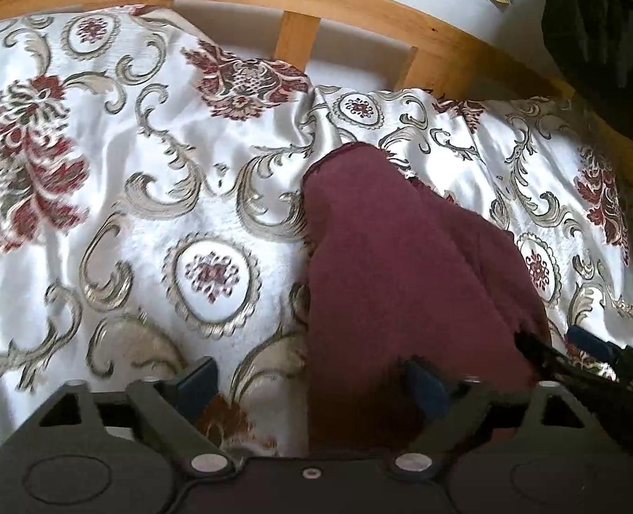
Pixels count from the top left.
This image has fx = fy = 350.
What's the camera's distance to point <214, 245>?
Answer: 23.9 centimetres
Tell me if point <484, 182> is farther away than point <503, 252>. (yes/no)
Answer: Yes
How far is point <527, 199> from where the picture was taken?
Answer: 35.7 centimetres
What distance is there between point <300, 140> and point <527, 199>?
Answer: 27.1 centimetres
